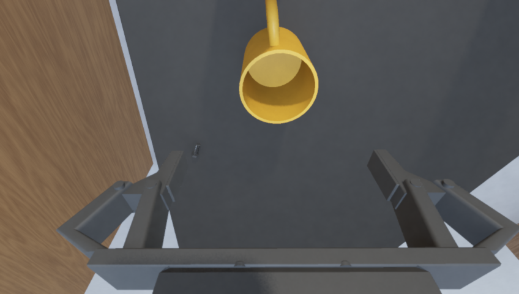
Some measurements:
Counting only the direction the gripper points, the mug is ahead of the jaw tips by 195 mm.
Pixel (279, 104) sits 151 mm from the gripper's fingertips.
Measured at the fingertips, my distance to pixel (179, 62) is 231 mm.
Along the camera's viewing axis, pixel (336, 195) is 476 mm out.
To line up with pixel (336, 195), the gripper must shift right.
